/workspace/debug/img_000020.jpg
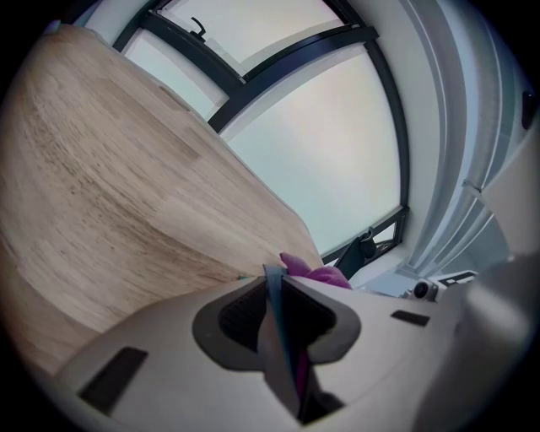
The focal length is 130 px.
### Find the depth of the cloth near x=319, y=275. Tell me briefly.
Approximately 10.5 cm.

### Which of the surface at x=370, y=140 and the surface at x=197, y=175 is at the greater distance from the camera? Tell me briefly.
I'd go with the surface at x=370, y=140.

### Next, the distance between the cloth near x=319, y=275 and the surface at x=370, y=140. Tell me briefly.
The distance is about 103.4 cm.

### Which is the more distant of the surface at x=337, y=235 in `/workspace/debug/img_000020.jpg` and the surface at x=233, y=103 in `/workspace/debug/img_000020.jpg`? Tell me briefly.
The surface at x=337, y=235 in `/workspace/debug/img_000020.jpg`, by depth.

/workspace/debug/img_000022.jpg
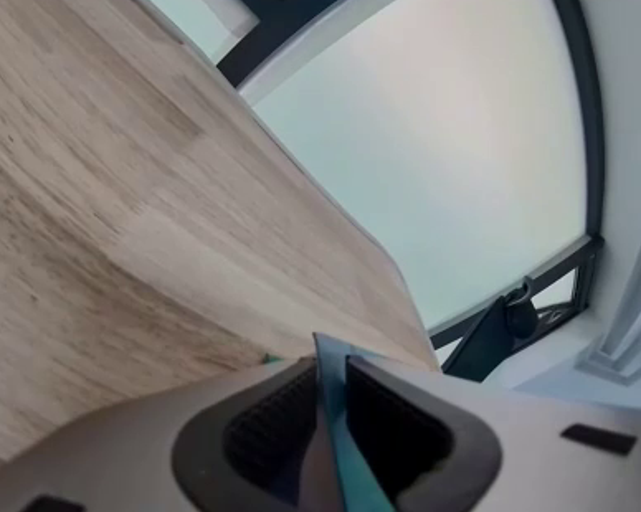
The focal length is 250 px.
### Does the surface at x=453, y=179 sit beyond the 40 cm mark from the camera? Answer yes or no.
yes

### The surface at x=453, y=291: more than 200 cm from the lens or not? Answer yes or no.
no

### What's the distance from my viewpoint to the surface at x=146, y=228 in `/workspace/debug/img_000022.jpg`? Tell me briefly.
The surface at x=146, y=228 in `/workspace/debug/img_000022.jpg` sits about 10.8 cm away.

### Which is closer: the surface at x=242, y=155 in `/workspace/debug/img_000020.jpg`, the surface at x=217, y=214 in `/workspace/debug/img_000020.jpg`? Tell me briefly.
Looks like the surface at x=217, y=214 in `/workspace/debug/img_000020.jpg`.

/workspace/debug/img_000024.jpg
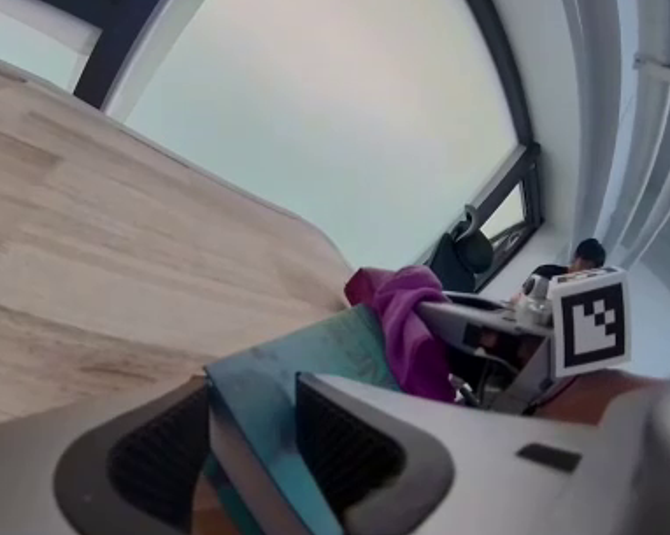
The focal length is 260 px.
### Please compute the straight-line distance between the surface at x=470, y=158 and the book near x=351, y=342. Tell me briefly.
That's roughly 133.4 cm.

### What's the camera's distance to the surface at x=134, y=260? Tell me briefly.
That's 13.6 cm.

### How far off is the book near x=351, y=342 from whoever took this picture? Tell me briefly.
About 16.9 cm.

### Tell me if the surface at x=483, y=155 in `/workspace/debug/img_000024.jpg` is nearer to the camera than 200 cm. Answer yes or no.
yes

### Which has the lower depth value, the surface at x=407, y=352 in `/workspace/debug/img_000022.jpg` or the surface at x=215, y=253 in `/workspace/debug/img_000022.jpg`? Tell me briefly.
The surface at x=215, y=253 in `/workspace/debug/img_000022.jpg` is closer to the camera.

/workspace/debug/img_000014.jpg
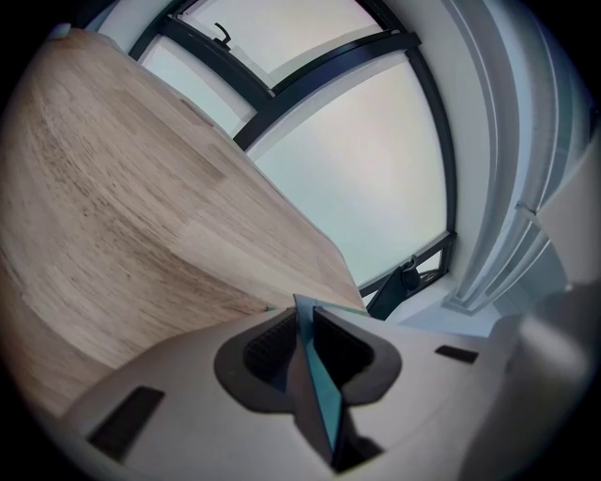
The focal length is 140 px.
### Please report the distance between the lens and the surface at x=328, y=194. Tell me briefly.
The surface at x=328, y=194 sits about 80.4 cm away.

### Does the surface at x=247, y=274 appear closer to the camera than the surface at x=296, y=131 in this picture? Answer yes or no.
yes

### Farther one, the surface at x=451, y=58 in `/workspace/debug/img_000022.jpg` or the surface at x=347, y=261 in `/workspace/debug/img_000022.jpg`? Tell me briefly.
The surface at x=451, y=58 in `/workspace/debug/img_000022.jpg` is farther.

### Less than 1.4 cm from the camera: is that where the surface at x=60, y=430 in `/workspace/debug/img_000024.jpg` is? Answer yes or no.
no

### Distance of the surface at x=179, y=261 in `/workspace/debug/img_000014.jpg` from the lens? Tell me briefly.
Its depth is about 8.2 cm.

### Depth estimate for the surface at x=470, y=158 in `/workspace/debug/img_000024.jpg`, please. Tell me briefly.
Depth: 120.6 cm.

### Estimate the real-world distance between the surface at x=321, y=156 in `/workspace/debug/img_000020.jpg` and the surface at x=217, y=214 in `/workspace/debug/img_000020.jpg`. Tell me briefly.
Around 80.4 cm.

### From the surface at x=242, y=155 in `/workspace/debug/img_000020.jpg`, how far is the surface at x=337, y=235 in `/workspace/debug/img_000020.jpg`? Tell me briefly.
Roughly 117.1 cm.

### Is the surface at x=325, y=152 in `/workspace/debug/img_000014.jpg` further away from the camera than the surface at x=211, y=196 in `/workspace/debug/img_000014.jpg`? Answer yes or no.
yes

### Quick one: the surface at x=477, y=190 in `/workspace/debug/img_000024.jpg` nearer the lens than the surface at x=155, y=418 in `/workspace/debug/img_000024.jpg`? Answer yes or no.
no

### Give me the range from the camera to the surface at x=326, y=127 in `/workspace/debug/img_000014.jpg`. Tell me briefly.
Maybe 58.4 cm.

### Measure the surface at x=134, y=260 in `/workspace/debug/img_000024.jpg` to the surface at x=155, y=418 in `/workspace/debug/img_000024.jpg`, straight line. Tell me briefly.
I'd say 12.6 cm.

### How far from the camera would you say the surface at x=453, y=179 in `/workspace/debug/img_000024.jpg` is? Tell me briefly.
123.6 cm, roughly.

